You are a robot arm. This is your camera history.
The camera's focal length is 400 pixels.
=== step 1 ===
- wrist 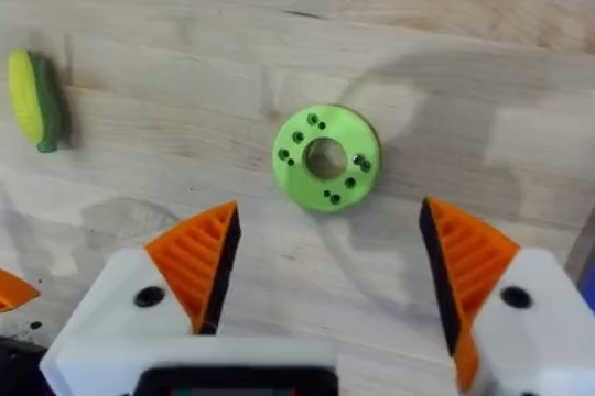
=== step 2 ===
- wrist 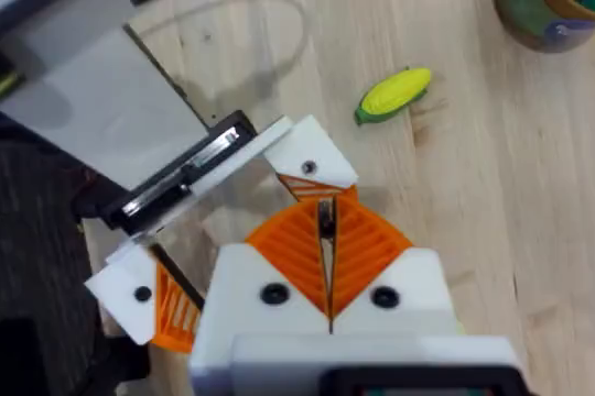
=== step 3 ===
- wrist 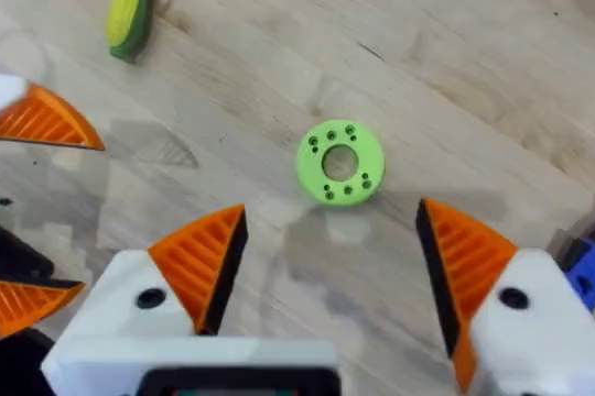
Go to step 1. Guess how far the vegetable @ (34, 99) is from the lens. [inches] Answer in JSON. {"value_in": 13.9}
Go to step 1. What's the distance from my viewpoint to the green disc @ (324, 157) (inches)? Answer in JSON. {"value_in": 13.8}
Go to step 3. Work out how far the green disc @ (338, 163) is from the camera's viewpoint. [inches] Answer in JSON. {"value_in": 16.7}
